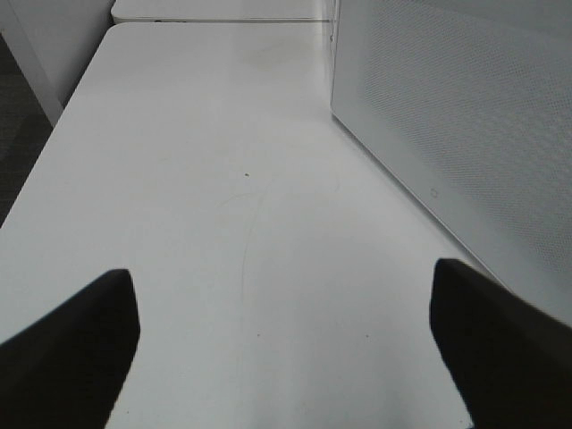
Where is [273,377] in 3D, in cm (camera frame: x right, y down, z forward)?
(-0.9, 14.4, 34.8)

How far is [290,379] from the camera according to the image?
1.139ft

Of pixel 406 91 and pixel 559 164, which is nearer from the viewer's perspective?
pixel 559 164

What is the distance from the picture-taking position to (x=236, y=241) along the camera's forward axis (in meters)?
0.434

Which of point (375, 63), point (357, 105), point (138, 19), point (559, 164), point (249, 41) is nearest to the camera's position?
point (559, 164)

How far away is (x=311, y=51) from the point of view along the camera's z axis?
655mm

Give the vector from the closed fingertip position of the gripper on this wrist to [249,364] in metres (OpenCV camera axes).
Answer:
(-0.028, 0.104, 0.235)

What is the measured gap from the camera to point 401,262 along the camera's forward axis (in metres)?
0.415

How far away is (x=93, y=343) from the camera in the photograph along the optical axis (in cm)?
9.6

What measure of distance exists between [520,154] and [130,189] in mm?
376

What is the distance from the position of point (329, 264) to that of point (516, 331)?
33.4 cm

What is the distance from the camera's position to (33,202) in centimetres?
47.5

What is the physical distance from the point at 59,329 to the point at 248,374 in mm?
288

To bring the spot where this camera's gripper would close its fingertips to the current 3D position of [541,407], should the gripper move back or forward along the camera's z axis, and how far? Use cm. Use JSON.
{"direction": "back", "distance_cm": 4.6}

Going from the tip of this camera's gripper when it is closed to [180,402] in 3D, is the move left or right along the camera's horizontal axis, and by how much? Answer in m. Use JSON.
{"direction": "left", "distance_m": 0.079}

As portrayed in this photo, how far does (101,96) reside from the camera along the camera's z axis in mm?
594

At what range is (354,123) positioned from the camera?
514 mm

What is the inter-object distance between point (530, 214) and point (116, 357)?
0.319 metres

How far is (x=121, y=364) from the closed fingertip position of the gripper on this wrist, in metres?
0.043

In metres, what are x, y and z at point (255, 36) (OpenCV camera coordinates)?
(-0.045, -0.246, 0.687)

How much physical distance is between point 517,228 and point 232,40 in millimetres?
498

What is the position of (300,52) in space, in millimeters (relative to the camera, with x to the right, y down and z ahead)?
(24, -211, 656)

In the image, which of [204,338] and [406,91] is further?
[406,91]

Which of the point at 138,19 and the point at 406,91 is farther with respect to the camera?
the point at 138,19

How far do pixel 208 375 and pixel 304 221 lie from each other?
0.566 ft

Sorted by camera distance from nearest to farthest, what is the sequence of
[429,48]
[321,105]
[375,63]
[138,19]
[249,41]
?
[429,48] < [375,63] < [321,105] < [249,41] < [138,19]

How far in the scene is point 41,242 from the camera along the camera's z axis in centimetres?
44.0
